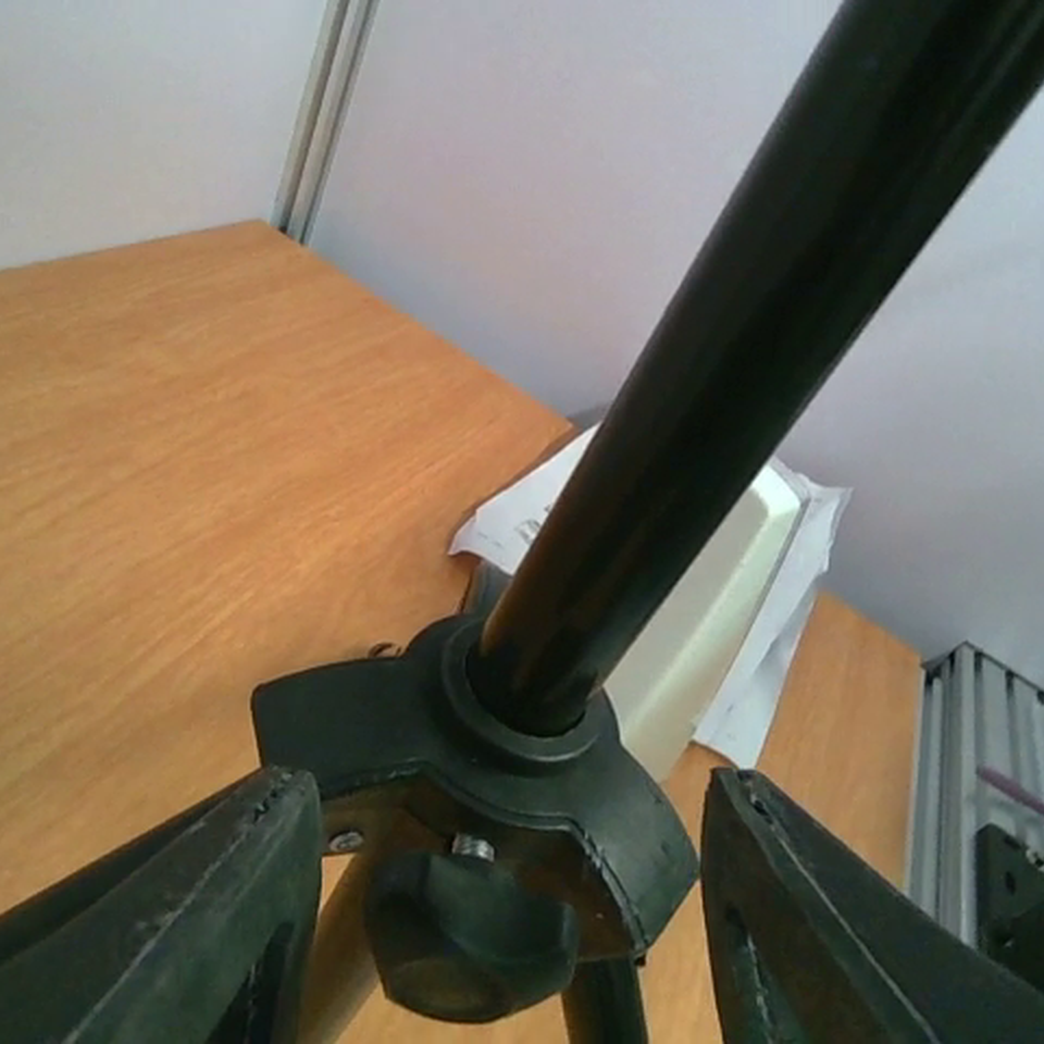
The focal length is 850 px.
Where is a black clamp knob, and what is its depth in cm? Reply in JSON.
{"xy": [473, 947], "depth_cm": 9.6}
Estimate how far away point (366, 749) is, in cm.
11.5
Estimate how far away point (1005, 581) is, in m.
0.68
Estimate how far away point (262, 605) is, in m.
0.45
